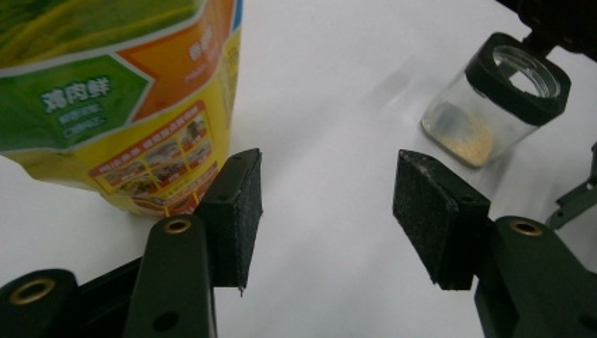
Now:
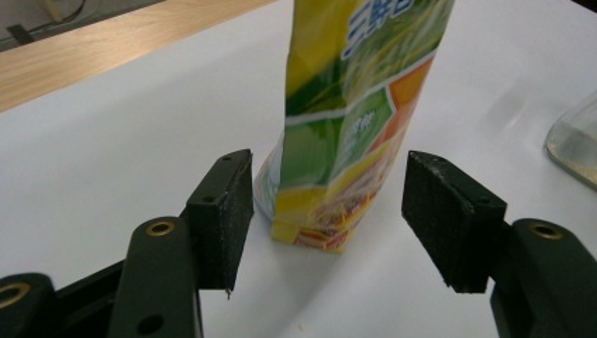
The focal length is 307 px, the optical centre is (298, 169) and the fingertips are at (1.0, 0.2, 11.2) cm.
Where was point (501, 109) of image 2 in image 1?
[387, 87]
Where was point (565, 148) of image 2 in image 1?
[438, 124]
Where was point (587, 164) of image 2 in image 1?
[455, 137]
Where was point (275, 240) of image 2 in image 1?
[131, 214]
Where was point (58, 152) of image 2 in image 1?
out of view
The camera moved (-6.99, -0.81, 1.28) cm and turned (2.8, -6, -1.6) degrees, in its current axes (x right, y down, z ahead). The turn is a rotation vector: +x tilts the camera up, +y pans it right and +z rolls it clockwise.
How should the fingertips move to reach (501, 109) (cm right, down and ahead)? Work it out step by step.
Match in image 1: (387, 87)
Lens distortion: small
Corrected for the turn = (387, 87) rotated by (-2.8, 6, 1.6) degrees = (424, 103)
Parallax in x = 424 - 501 = -77 px
Pixels from centre = 424 - 298 = 126 px
Depth = (focal length * move right - pixels from centre * move ahead) / parallax = (307 * (-6.99) - 126 * 1.28) / (-77) = (-2145.93 - 161.28) / (-77) = -2307.21 / (-77) = 30.0 cm
Right of the camera ~ 20.1 cm
Down from the camera ~ -5.9 cm
Offset = (right, down, depth) - fingertips = (20.1, -5.9, 30.0) - (1.0, 0.2, 11.2) = (19.1, -6.1, 18.8) cm
Is that point where the fingertips would close? no
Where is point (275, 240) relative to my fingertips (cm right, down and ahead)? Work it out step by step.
Match in image 1: (131, 214)
Lens distortion: small
Corrected for the turn = (131, 214) rotated by (-2.8, 6, 1.6) degrees = (168, 223)
Parallax in x = 168 - 275 = -107 px
Pixels from centre = 168 - 298 = -130 px
Depth = (focal length * move right - pixels from centre * move ahead) / parallax = (307 * (-6.99) - (-130) * 1.28) / (-107) = (-2145.93 - (-166.4)) / (-107) = -1979.53 / (-107) = 18.5 cm
Right of the camera = (x - centre x) * depth / focal length = (275 - 298) * 18.5 / 307 = -1.4 cm
Down from the camera = (y - centre y) * depth / focal length = (240 - 169) * 18.5 / 307 = 4.3 cm
Offset = (right, down, depth) - fingertips = (-1.4, 4.3, 18.5) - (1.0, 0.2, 11.2) = (-2.4, 4.1, 7.3) cm
Is that point where the fingertips would close? no
